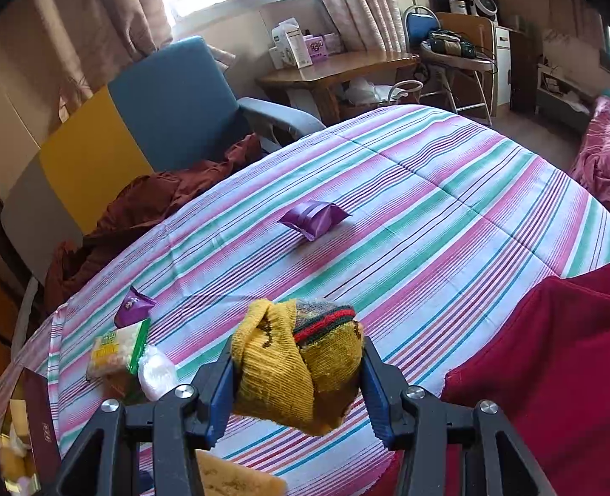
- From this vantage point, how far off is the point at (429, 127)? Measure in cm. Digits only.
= 38
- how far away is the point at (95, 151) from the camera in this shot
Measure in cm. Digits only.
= 64
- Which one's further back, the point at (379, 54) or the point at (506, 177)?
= point at (379, 54)
